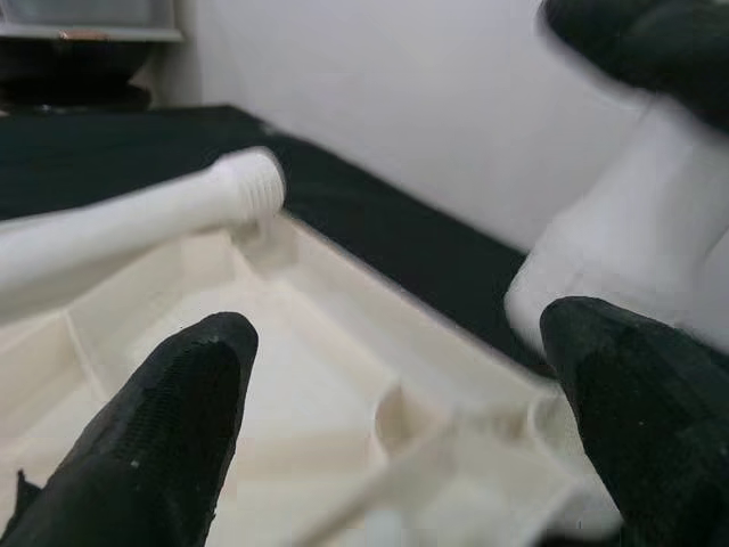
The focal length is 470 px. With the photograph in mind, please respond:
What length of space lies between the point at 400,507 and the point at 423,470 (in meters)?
0.017

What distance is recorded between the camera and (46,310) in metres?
0.266

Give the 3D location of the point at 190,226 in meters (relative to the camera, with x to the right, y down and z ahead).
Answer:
(-0.125, -0.032, 0.321)

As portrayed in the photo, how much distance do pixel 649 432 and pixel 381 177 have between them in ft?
1.714

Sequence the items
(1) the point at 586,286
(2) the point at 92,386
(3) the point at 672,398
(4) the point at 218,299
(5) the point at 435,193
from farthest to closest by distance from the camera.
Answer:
(5) the point at 435,193 → (4) the point at 218,299 → (2) the point at 92,386 → (1) the point at 586,286 → (3) the point at 672,398

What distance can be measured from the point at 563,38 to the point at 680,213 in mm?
60

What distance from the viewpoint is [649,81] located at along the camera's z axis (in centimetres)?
11.7

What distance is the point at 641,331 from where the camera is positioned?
7.6 centimetres

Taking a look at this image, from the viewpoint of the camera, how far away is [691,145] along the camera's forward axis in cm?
12.3

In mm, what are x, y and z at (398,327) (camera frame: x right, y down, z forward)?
(17, 34, 287)

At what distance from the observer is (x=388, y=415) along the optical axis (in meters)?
0.210

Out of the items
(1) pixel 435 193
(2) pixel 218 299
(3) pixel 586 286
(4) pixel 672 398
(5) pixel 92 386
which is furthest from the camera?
(1) pixel 435 193

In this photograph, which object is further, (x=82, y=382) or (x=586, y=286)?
(x=82, y=382)

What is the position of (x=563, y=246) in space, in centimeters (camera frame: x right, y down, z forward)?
(6.5, -0.9, 15.7)

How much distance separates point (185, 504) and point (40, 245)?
260mm

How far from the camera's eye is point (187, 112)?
0.748 meters

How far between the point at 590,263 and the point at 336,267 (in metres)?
0.193

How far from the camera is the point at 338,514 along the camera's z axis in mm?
177

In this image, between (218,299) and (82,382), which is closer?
(82,382)

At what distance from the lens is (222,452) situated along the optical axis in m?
0.080

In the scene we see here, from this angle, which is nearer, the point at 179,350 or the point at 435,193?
the point at 179,350

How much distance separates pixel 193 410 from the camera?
0.233 feet

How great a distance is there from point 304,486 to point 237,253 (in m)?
0.193
